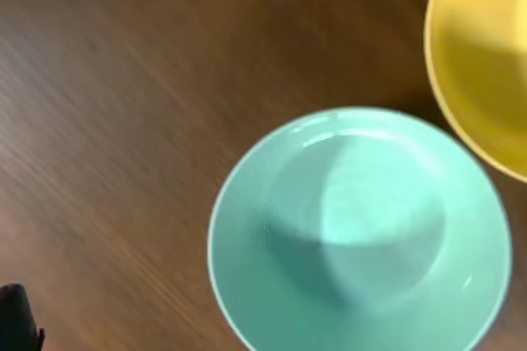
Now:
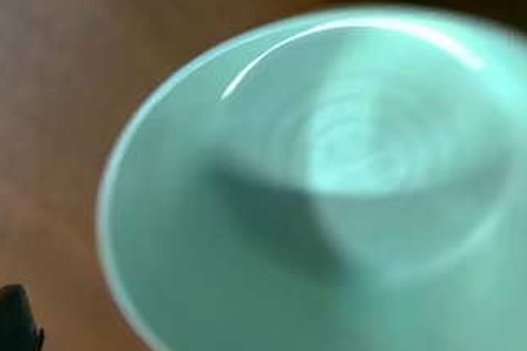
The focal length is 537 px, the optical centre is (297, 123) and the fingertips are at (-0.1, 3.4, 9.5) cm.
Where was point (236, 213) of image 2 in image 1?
[276, 257]
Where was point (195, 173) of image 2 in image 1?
[253, 226]
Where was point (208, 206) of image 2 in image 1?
[259, 250]
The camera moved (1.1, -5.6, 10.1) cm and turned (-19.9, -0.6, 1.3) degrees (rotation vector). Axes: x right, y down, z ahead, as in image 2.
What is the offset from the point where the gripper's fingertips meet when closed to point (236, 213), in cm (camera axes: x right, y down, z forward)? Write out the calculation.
In image 1: (276, 257)
Lens distortion: small
With the camera's turn undone = (276, 257) rotated by (19.9, 0.6, -1.3) degrees = (283, 68)
Disparity in y = 68 - 213 = -145 px
Pixels from centre = 68 - 123 = -55 px
Depth = (focal length * move down - pixels from centre * move ahead) / disparity = (537 * (-5.6) - (-55) * 10.1) / (-145) = (-3007.2 - (-555.5)) / (-145) = -2451.7 / (-145) = 16.9 cm
Right of the camera = (x - centre x) * depth / focal length = (236 - 297) * 16.9 / 537 = -1.9 cm
Down from the camera = (y - centre y) * depth / focal length = (213 - 123) * 16.9 / 537 = 2.8 cm
Offset = (right, down, depth) - fingertips = (-1.9, 2.8, 16.9) - (-0.1, 3.4, 9.5) = (-1.8, -0.6, 7.4) cm
Between the fingers? no
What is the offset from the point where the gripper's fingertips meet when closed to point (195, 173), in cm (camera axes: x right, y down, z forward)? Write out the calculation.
In image 1: (253, 226)
Lens distortion: small
With the camera's turn undone = (253, 226) rotated by (19.9, 0.6, -1.3) degrees = (259, 38)
Disparity in y = 38 - 173 = -135 px
Pixels from centre = 38 - 123 = -85 px
Depth = (focal length * move down - pixels from centre * move ahead) / disparity = (537 * (-5.6) - (-85) * 10.1) / (-135) = (-3007.2 - (-858.5)) / (-135) = -2148.7 / (-135) = 15.9 cm
Right of the camera = (x - centre x) * depth / focal length = (195 - 297) * 15.9 / 537 = -3.0 cm
Down from the camera = (y - centre y) * depth / focal length = (173 - 123) * 15.9 / 537 = 1.5 cm
Offset = (right, down, depth) - fingertips = (-3.0, 1.5, 15.9) - (-0.1, 3.4, 9.5) = (-2.9, -1.9, 6.4) cm
Between the fingers? no
